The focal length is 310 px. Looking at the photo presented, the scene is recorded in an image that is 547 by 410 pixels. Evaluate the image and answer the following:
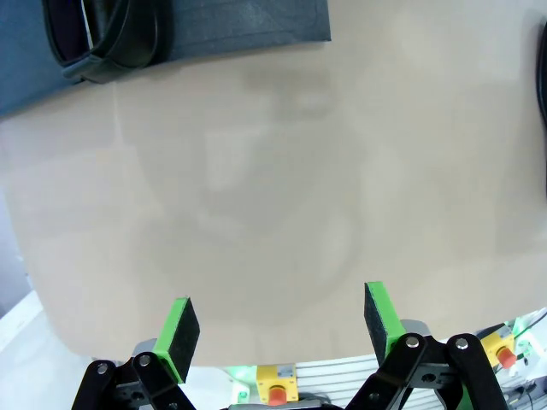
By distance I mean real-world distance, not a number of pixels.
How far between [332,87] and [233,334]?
31.6 centimetres

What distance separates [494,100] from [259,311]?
381 millimetres

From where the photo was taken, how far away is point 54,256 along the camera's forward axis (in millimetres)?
351

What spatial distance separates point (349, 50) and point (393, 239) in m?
0.21

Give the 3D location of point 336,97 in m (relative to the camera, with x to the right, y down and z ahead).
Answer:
(0.060, -0.111, 0.288)

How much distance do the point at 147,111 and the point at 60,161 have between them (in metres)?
0.14

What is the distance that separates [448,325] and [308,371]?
1.021 ft

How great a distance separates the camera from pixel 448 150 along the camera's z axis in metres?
0.30

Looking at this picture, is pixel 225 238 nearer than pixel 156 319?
Yes

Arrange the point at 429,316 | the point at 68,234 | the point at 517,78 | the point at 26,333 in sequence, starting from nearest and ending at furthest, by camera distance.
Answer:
the point at 517,78 → the point at 68,234 → the point at 429,316 → the point at 26,333

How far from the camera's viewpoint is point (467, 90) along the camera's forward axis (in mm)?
278

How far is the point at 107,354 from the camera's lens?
403mm

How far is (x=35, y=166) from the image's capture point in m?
0.31

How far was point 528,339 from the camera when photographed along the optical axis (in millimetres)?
508

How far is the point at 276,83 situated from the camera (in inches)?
11.21

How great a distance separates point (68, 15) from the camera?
15.4cm

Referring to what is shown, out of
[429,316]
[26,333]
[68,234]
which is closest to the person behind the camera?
[68,234]

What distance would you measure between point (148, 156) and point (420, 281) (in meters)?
0.35

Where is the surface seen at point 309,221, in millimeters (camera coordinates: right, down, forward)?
(37, 12, 328)

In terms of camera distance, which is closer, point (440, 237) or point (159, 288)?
point (440, 237)

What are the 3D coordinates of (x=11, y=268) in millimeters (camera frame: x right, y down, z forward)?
(-1694, 373, 1441)

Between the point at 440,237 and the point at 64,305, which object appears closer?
the point at 440,237

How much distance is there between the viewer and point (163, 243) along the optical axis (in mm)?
340
